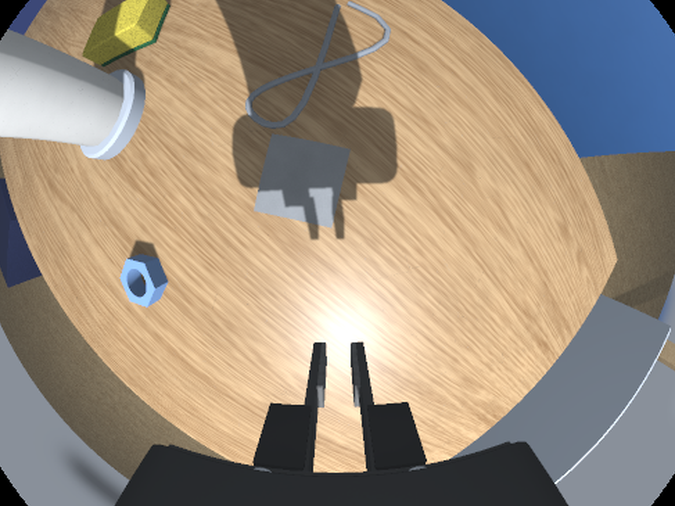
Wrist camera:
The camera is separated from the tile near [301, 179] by 165 mm.
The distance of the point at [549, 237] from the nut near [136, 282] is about 390 mm.
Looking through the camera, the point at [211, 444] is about 221 mm away.
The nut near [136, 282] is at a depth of 171 mm.
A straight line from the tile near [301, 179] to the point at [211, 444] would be 326 mm long.
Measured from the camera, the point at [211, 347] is 193 mm away.
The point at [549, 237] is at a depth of 183 mm.
